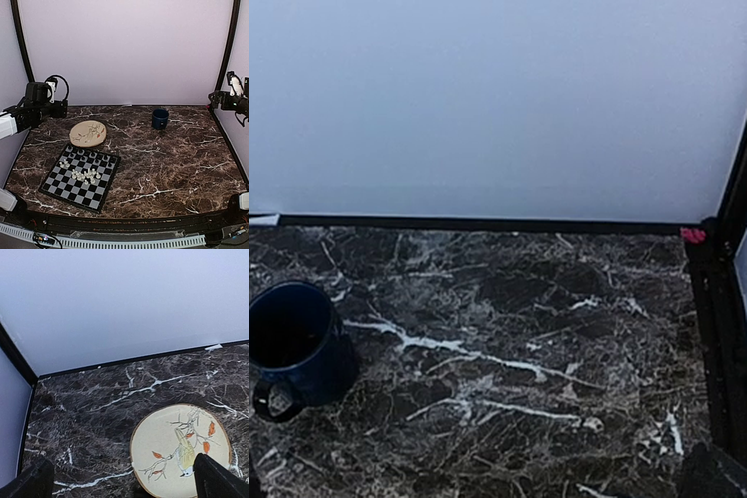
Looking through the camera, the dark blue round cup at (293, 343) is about forty-four centimetres away.
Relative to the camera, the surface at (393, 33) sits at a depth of forty-one centimetres.
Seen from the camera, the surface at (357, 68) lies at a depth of forty-four centimetres.
